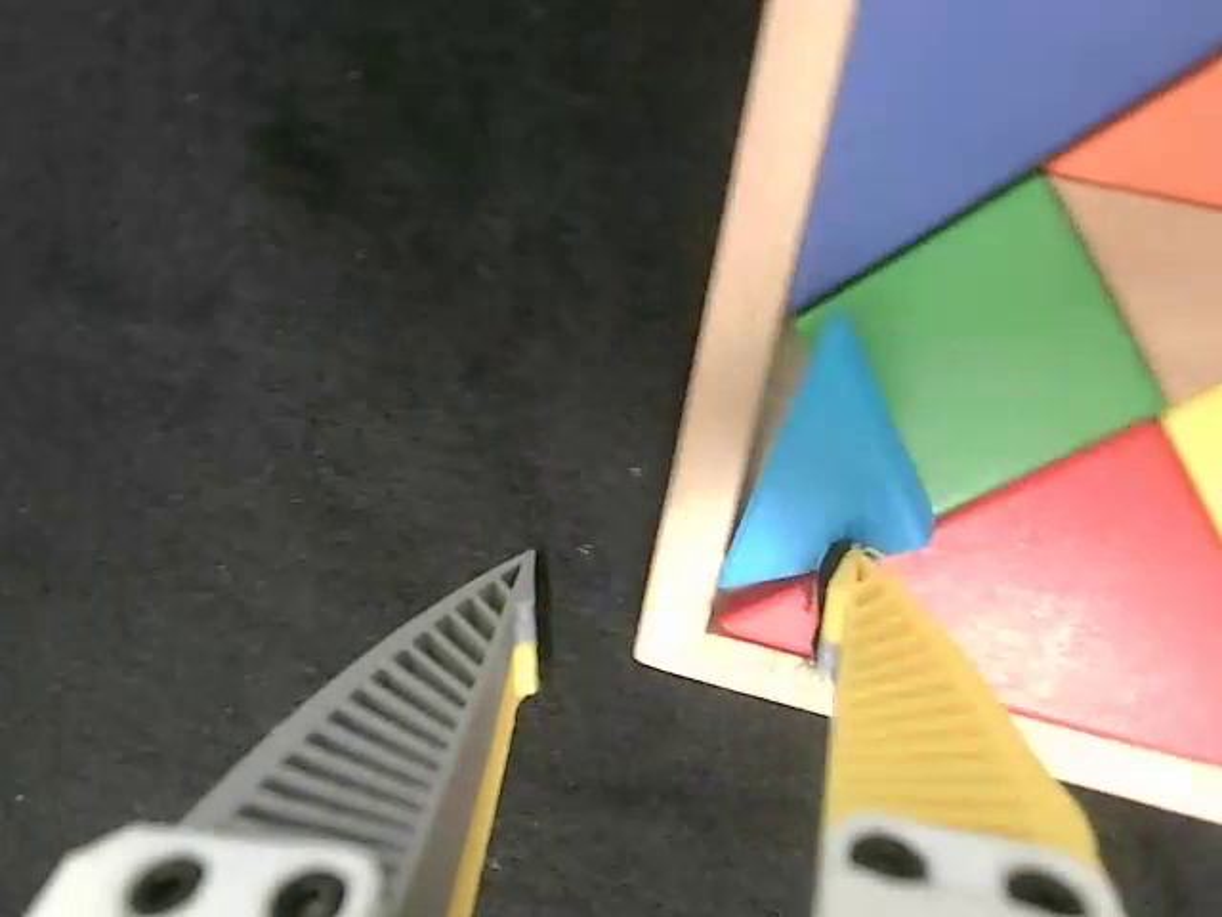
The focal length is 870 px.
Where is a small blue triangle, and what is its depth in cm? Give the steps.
Position in the image: (831, 469)
Opposite edges: (770, 445), (933, 511)
Apparent size = sqrt((933 - 770)^2 + (511 - 445)^2) = 176 px
Actual size ≈ 2.5 cm
Distance = focal length * actual size / apparent size = 870 * 2.5 / 176 = 12.4 cm
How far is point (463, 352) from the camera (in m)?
0.14
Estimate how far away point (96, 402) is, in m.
0.16
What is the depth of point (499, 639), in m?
0.11
